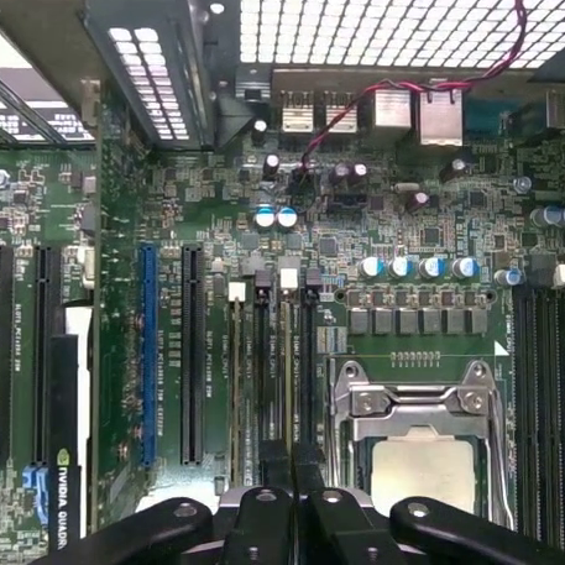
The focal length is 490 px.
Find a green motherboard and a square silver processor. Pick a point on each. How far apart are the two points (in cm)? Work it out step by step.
Green motherboard: at (173, 220), depth ≈ 21.2 cm
Square silver processor: at (423, 472), depth ≈ 20.2 cm
Gap across the image ≈ 14.9 cm
Depth gap = 21.2 - 20.2 = 1.0 cm
Distance = sqrt(gap across the image^2 + depth gap^2) = sqrt(14.9^2 + 1.0^2) = 14.9 cm
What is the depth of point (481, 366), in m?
0.213
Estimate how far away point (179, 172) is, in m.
0.213
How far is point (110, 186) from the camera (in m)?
0.148
